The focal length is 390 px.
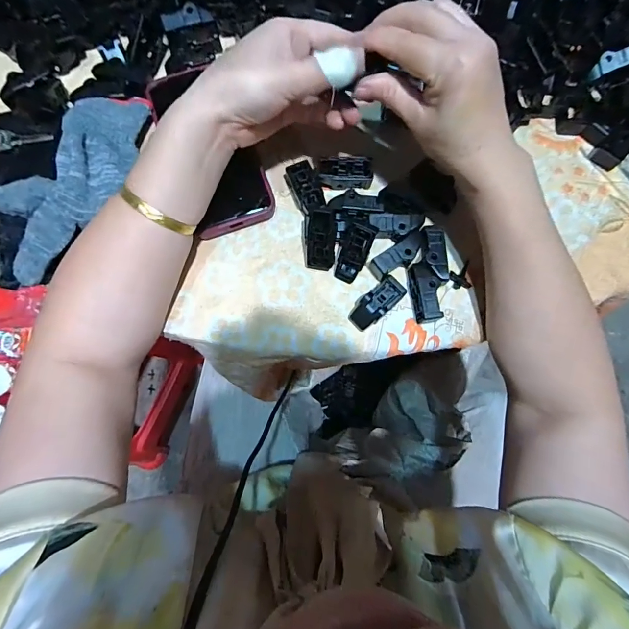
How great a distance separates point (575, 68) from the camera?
0.373 metres

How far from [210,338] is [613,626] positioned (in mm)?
307

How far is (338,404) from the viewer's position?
36.28 inches

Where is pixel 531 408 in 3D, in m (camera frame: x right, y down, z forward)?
(0.169, 0.074, 0.295)

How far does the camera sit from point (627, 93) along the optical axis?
1.144 feet

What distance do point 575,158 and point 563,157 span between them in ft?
0.038

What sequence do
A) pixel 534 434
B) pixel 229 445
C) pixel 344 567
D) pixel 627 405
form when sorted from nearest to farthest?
pixel 344 567
pixel 534 434
pixel 229 445
pixel 627 405

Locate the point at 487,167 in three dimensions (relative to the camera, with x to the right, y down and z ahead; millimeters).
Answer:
(116, -99, 259)

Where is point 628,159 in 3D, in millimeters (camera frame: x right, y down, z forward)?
(299, -147, 362)

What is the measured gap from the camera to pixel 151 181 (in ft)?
0.863

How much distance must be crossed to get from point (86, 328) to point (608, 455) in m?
0.378

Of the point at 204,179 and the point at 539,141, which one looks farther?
the point at 539,141

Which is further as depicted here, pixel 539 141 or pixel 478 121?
pixel 539 141

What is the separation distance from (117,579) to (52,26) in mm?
453

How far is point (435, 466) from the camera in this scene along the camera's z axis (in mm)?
532

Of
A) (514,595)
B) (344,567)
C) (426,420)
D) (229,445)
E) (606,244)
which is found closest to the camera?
(514,595)

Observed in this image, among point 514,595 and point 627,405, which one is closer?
point 514,595

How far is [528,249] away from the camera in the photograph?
276 mm

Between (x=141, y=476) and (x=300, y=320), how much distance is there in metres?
0.952

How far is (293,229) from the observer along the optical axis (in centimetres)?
34.8

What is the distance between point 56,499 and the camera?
8.28 inches

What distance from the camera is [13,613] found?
16.1 cm

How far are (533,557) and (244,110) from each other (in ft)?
1.077
